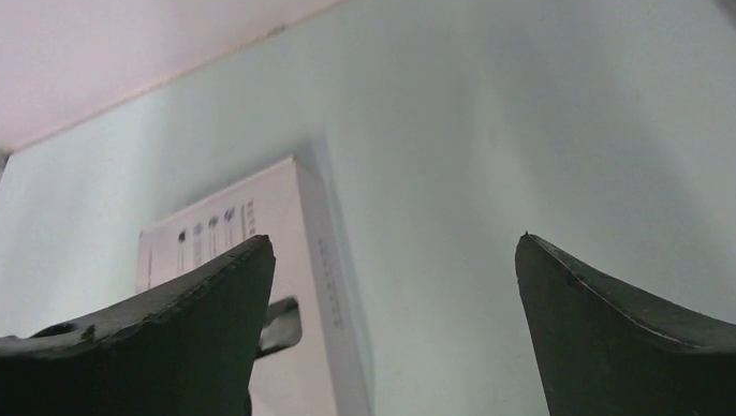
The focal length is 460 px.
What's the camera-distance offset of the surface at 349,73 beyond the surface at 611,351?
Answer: Approximately 20.0 inches.
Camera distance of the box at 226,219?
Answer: It's 19.0 inches away.
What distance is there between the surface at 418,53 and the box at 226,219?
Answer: 11.7 inches or so.
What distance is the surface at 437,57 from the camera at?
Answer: Somewhere near 21.2 inches.
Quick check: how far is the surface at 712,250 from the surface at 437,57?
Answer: About 13.6 inches.
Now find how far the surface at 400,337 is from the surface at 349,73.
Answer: About 13.5 inches.
